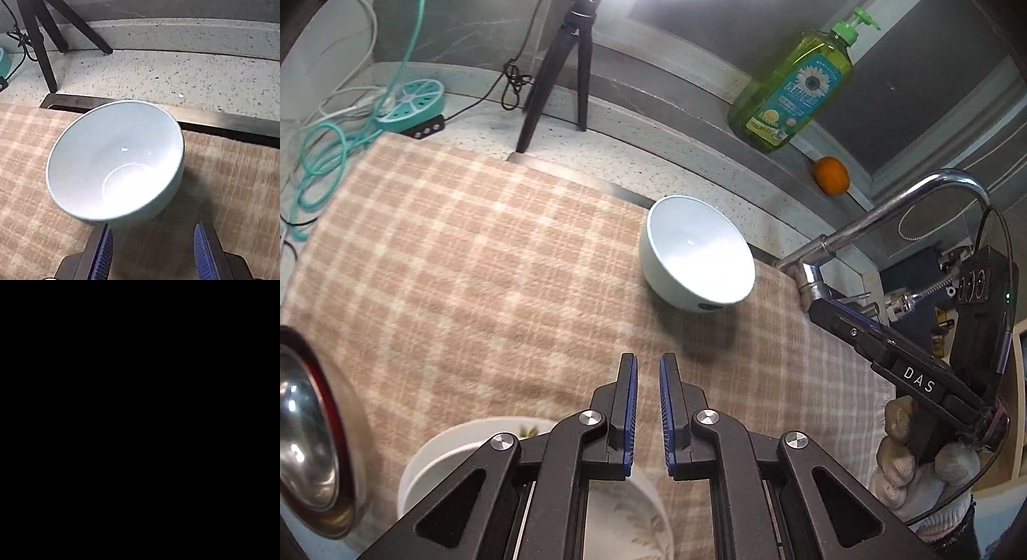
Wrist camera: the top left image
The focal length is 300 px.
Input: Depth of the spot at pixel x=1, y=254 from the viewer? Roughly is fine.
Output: ~11 inches
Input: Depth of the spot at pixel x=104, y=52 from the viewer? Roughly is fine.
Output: ~18 inches
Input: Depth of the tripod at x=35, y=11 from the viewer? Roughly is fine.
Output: ~14 inches
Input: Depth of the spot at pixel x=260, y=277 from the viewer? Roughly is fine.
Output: ~7 inches
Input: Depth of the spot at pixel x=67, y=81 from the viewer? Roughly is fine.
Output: ~18 inches
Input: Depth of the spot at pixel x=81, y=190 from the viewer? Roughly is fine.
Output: ~10 inches
